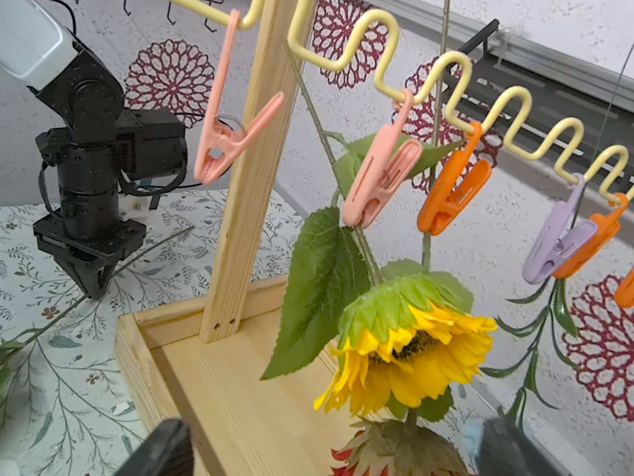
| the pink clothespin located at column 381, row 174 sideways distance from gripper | 1.0in to the right |
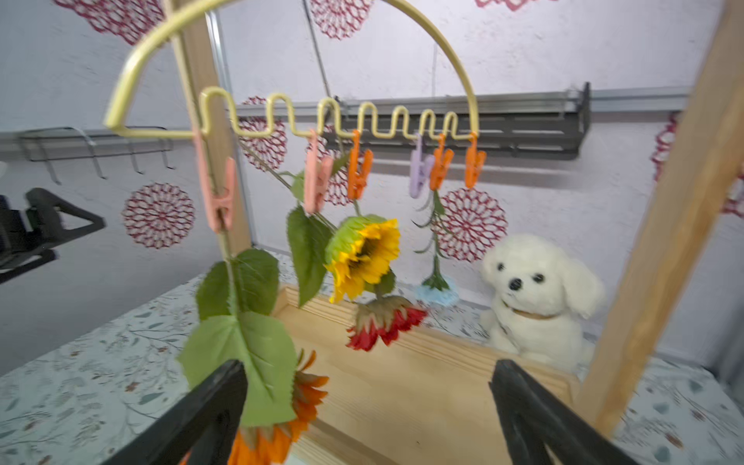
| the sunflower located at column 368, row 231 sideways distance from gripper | 0.1in to the left |
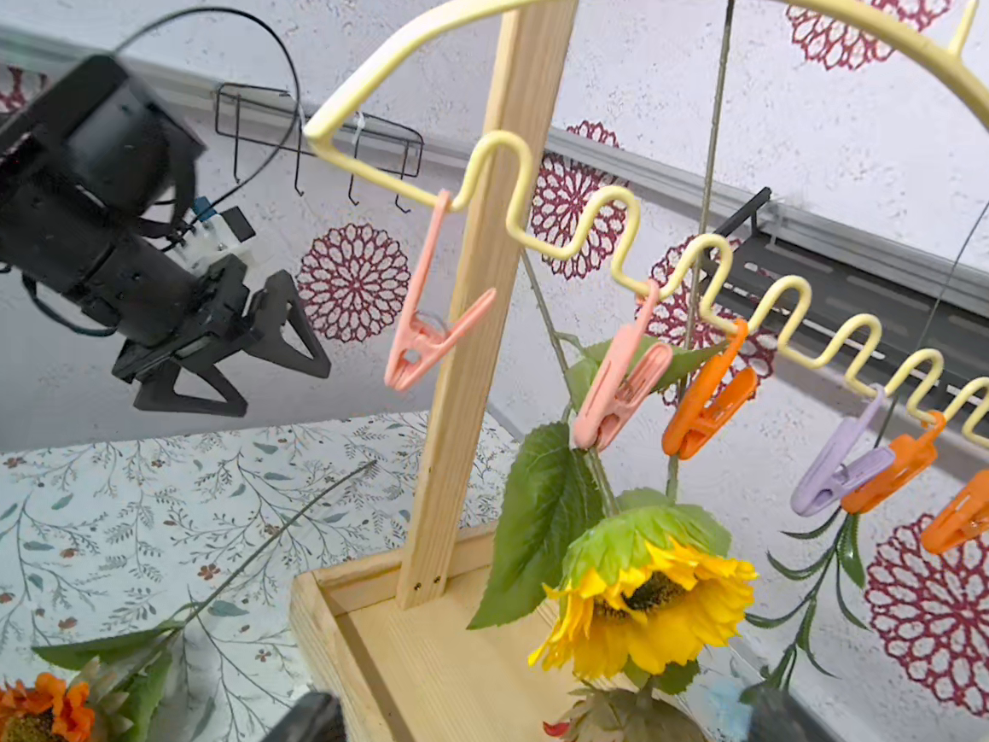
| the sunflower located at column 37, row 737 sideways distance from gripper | 12.1in to the left |
